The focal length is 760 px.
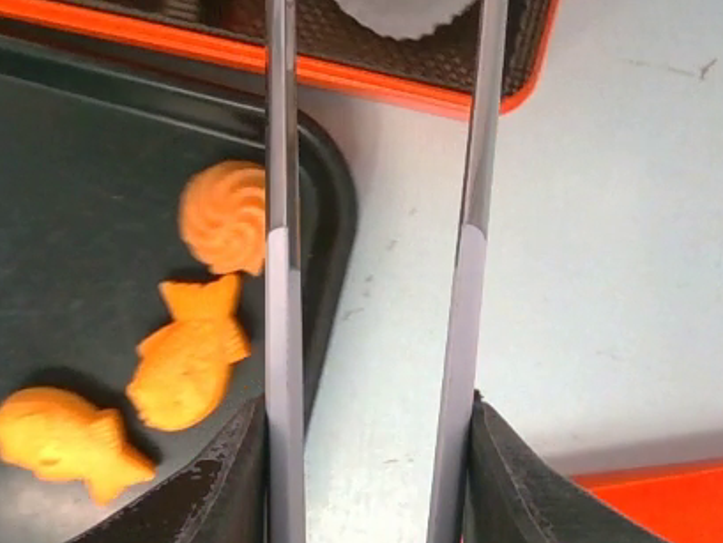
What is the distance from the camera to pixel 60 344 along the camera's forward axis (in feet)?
0.97

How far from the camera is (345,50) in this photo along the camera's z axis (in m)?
0.27

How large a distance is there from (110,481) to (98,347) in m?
0.05

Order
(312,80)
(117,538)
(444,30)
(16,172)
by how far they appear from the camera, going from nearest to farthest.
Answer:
(117,538) < (312,80) < (444,30) < (16,172)

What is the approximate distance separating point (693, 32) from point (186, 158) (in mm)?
185

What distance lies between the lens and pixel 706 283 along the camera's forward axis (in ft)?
0.92

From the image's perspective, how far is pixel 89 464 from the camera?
28.8 cm

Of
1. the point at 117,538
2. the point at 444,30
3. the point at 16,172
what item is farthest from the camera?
the point at 16,172

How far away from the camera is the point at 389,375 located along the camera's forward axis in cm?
29.2

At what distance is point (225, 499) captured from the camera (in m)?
0.09

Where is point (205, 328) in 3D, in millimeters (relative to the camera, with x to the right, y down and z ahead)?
(-57, 21, 279)

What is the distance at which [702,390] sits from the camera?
0.942 ft

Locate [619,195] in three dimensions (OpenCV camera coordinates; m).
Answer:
(0.094, -0.027, 0.278)

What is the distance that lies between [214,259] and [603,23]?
0.16 m

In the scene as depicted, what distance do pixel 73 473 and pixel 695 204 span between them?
0.833 ft

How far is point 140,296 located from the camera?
290 mm

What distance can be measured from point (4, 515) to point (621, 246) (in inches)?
10.50

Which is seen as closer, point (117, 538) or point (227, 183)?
point (117, 538)

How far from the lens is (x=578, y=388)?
0.949 ft

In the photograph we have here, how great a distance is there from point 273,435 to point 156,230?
179 mm

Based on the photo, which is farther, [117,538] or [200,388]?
[200,388]

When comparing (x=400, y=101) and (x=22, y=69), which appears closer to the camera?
(x=400, y=101)

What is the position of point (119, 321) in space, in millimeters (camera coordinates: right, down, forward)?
(-92, 19, 292)
